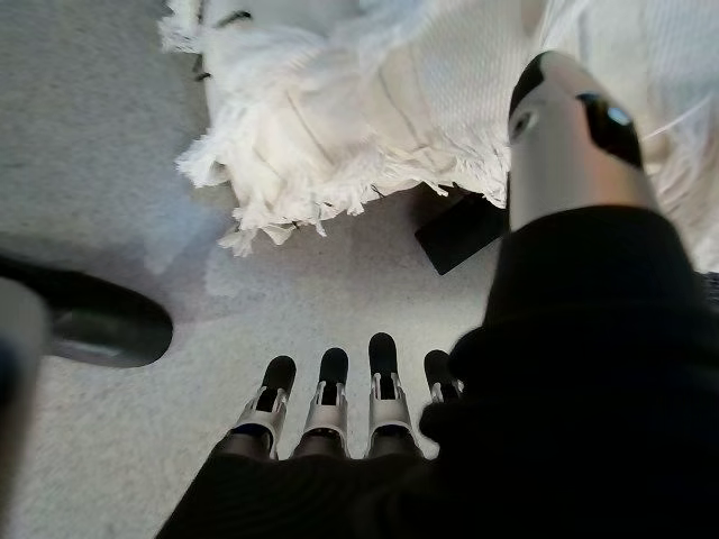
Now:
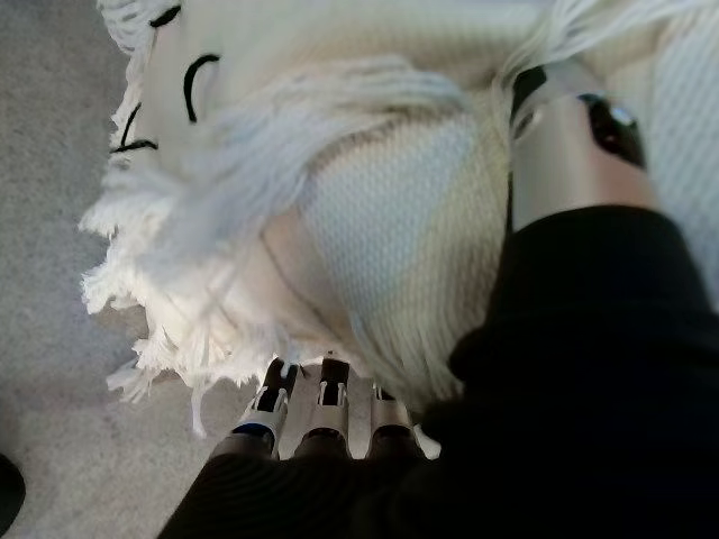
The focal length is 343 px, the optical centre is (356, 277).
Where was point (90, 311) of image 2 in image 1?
[182, 188]
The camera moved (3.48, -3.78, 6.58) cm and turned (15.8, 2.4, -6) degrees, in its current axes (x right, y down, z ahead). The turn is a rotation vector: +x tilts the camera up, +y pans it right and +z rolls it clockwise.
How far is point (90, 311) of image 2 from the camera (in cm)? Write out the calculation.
Same point in image 1: (182, 188)
Lens distortion: small
Without the rotation = (182, 188) rotated by (-15.8, -2.4, 6) degrees = (176, 266)
Shift in x = 176 - 90 = 86 px
Pixels from centre = 176 - 356 = -180 px
Depth = (focal length * move right - pixels from centre * move ahead) / shift = (343 * 3.48 - (-180) * 6.58) / 86 = (1193.64 - (-1184.4)) / 86 = 2378.04 / 86 = 27.7 cm
